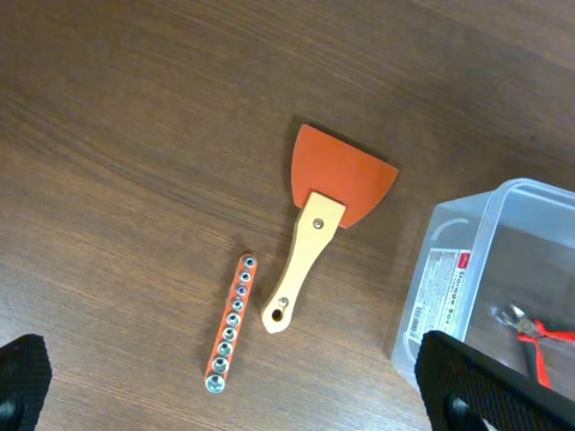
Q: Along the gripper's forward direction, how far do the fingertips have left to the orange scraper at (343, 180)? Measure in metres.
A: It's 0.259 m.
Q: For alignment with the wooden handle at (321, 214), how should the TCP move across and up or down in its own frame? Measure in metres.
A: It's 0.076 m to the right and 0.079 m down.
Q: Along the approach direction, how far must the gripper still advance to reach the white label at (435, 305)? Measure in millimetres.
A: Approximately 174 mm.
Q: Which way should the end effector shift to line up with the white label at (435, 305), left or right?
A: Going by the photo, right.
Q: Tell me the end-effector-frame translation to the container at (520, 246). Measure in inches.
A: Using the gripper's own axes, the move from the fingertips to the container at (520, 246) is 10.9 in to the right, 4.7 in down and 10.0 in forward.
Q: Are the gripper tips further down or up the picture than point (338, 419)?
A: In the picture, the gripper tips appear further up.
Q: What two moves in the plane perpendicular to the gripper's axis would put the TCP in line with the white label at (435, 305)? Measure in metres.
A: Aligning the claw with the white label at (435, 305) in the gripper's frame takes 0.158 m to the right and 0.127 m down.
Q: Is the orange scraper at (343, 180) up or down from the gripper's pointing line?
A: Move down.
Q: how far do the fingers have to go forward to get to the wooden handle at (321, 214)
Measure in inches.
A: I'd say 9.5 in.
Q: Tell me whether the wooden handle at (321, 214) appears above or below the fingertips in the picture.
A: In the picture, the wooden handle at (321, 214) is above the fingertips.
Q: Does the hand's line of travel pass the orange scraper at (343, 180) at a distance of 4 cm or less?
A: no
